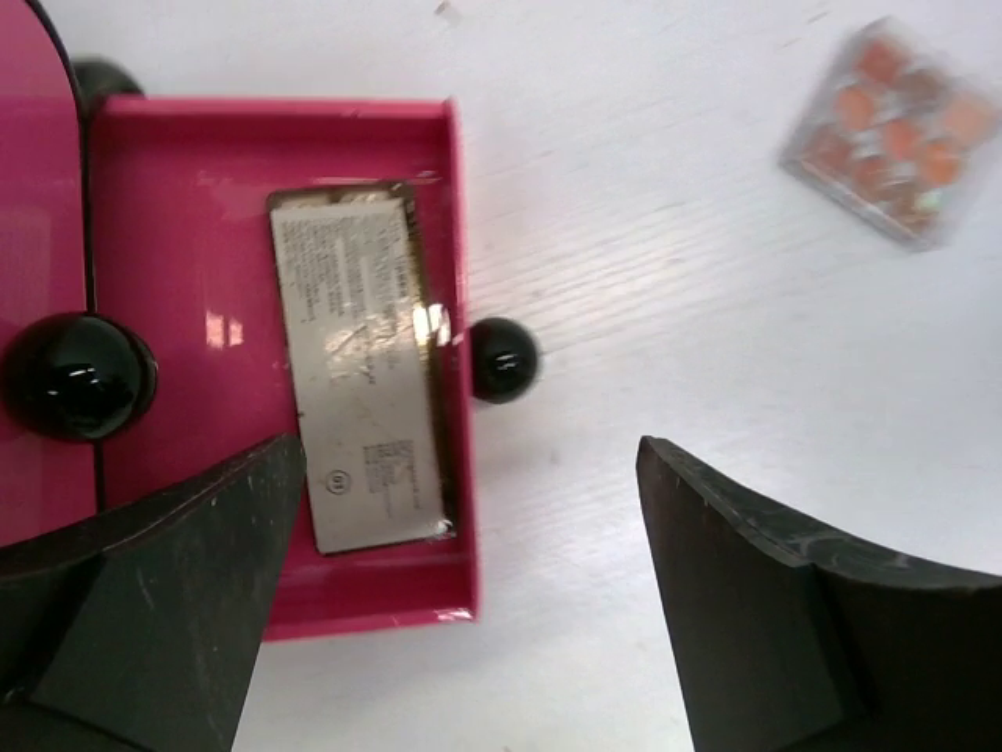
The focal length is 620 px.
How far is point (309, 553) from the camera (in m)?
0.222
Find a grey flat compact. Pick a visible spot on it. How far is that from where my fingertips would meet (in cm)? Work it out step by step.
Where the fingertips would meet: at (467, 451), depth ≈ 14.9 cm
Grey flat compact: at (353, 368), depth ≈ 21.6 cm
Ahead = object depth − fingertip depth = 21.6 − 14.9 = 6.7 cm
Right of the fingertips ≈ -4.3 cm
Down from the fingertips ≈ -2.1 cm
Distance = √(ahead² + right² + down²) = √(6.7² + (-4.3)² + (-2.1)²) = 8.2 cm
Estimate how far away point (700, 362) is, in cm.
24.7
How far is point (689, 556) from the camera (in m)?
0.111
